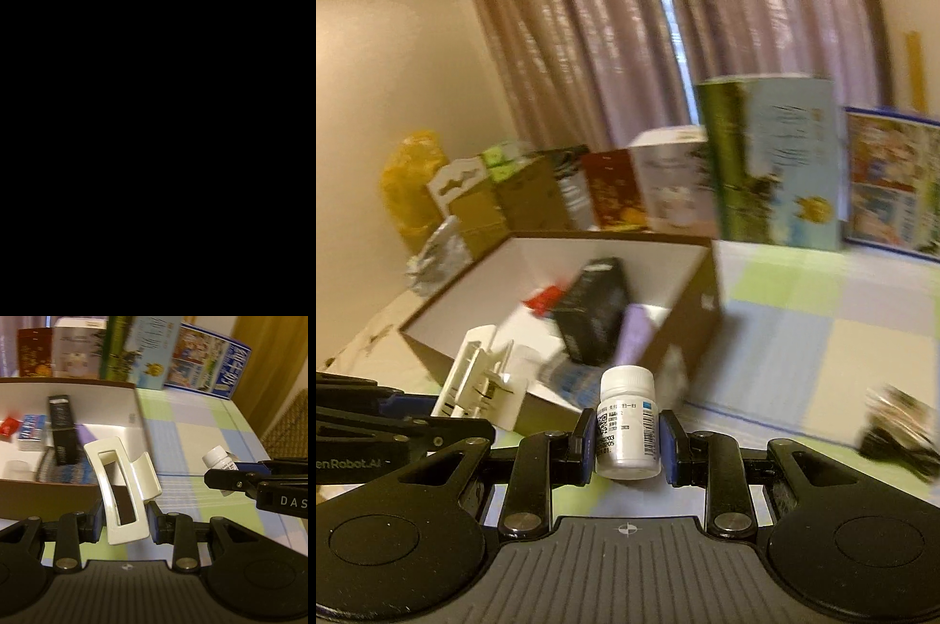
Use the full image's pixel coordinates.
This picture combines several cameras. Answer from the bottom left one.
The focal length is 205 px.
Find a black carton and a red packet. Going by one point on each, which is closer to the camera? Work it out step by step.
Black carton: at (62, 434), depth ~ 31.4 cm
Red packet: at (6, 426), depth ~ 38.2 cm
Depths: 31.4 < 38.2
Answer: black carton
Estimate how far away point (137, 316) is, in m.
0.45
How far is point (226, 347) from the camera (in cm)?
54.9
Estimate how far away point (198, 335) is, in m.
0.53
